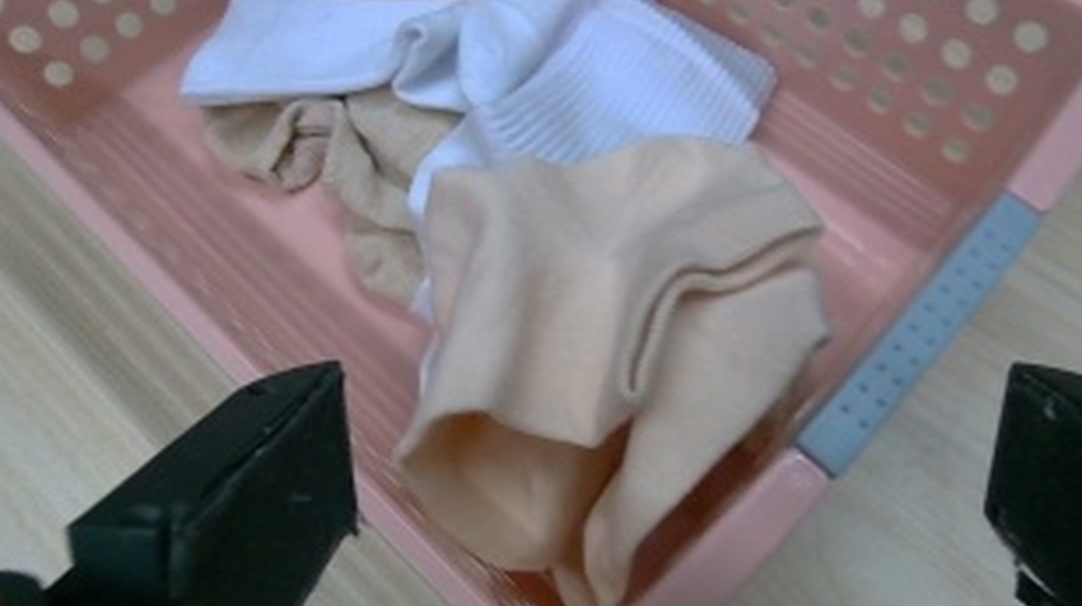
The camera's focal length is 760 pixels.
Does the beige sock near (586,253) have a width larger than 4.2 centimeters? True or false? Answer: true
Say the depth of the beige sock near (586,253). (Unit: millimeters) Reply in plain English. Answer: The beige sock near (586,253) is at a depth of 183 millimeters.
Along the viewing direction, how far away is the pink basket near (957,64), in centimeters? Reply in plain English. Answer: From the viewpoint of this photo, the pink basket near (957,64) is 22.4 centimeters away.
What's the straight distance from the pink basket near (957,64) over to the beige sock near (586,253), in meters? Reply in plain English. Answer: The beige sock near (586,253) lies at a distance from the pink basket near (957,64) of about 0.132 meters.
